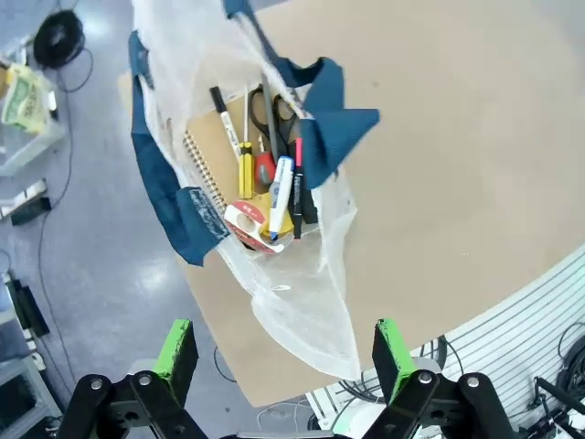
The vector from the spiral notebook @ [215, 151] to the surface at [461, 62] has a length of 16.9 inches.
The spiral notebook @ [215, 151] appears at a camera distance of 18.1 inches.
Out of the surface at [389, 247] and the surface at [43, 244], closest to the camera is the surface at [389, 247].
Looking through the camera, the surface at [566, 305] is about 25.8 inches away.
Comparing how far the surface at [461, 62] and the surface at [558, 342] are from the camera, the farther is the surface at [558, 342].
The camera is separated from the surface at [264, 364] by 19.4 inches.
